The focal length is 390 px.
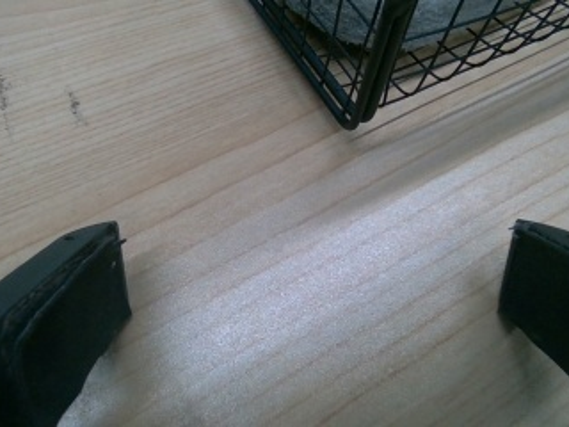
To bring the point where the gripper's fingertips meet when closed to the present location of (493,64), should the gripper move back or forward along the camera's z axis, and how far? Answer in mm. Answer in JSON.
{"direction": "forward", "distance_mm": 21}

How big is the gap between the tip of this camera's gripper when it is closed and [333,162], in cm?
2.4

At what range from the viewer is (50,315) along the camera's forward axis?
5.9 centimetres

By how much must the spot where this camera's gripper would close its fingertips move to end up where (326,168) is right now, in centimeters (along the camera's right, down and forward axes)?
(0.6, -2.1, 0.0)

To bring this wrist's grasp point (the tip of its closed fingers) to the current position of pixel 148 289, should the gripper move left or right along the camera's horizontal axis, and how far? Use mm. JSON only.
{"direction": "left", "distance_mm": 41}

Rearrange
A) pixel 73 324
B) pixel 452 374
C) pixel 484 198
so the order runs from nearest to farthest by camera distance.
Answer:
1. pixel 73 324
2. pixel 452 374
3. pixel 484 198

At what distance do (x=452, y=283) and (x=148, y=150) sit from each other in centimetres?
9.3

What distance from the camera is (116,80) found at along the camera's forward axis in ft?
0.41

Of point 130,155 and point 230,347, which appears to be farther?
point 130,155

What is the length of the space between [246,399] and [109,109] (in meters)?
0.10

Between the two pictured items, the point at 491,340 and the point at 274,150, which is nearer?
the point at 491,340

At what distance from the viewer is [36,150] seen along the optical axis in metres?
0.11

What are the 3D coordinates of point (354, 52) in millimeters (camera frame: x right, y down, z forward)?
(24, -56, 134)

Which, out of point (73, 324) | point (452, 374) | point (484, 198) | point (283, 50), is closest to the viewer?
point (73, 324)

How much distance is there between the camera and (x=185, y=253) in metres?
0.10

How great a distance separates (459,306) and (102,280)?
0.08m

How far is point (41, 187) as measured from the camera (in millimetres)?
108

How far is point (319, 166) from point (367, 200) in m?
0.02

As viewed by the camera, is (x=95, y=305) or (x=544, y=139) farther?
(x=544, y=139)

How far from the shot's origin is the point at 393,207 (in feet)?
0.36

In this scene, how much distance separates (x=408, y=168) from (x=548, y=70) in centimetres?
6.8

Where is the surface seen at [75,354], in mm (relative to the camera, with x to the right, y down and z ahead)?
(-36, 25, 66)

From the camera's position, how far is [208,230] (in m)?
0.10

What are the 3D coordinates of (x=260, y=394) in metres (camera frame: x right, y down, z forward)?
(-0.006, 0.041, 0.087)

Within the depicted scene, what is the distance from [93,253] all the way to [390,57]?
7.4 centimetres

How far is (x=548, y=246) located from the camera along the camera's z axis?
7.5 cm

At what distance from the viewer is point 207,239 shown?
103 millimetres
